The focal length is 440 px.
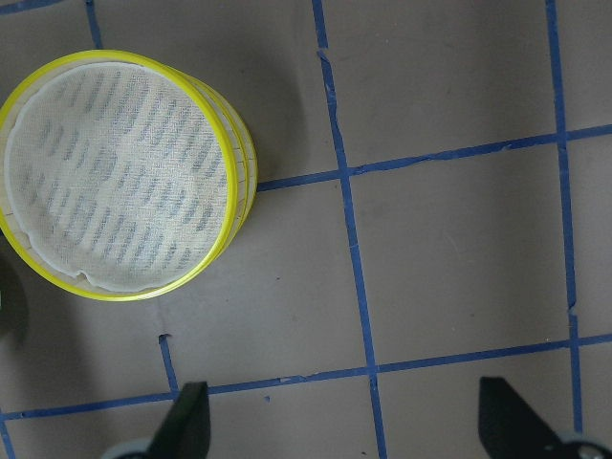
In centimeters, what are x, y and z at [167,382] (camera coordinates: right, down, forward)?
(-17.3, 19.0, 55.0)

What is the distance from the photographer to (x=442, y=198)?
0.494 metres

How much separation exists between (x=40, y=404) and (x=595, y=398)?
68.4 centimetres

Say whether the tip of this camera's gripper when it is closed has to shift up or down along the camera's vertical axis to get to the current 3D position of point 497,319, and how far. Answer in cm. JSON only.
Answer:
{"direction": "down", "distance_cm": 4.7}

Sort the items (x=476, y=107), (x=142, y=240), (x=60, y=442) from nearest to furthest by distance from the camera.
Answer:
(x=142, y=240), (x=476, y=107), (x=60, y=442)

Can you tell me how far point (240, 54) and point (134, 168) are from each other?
0.562 feet

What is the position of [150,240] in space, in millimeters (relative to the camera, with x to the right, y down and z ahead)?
(-151, 11, 427)

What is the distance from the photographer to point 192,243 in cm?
42.6

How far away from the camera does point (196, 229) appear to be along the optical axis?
423 mm

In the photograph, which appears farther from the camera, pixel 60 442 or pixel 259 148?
pixel 60 442

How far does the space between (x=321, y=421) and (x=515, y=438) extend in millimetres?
466

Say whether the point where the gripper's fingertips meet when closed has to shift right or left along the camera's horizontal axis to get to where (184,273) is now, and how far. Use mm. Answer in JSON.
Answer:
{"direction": "left", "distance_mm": 121}

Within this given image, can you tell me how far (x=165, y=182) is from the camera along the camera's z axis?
41.6 cm

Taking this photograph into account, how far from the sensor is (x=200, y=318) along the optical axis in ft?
1.746

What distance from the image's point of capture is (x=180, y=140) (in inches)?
16.03

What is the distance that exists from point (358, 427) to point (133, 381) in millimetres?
284

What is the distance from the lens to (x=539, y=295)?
19.98 inches

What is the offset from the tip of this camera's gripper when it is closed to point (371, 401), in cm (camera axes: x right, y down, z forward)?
(6.5, 15.1, 38.0)

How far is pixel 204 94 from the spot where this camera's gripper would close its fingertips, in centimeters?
29.9

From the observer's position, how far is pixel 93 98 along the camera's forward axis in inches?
15.75

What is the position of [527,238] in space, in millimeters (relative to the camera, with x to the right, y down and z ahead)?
(245, 10, 497)

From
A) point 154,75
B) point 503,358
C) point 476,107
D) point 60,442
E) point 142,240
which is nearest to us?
point 154,75

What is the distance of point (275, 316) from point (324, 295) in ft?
0.210

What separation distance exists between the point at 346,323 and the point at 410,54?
0.308m

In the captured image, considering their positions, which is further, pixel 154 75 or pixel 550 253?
pixel 550 253

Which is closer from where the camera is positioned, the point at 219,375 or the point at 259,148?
the point at 259,148

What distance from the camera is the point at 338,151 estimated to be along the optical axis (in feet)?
1.609
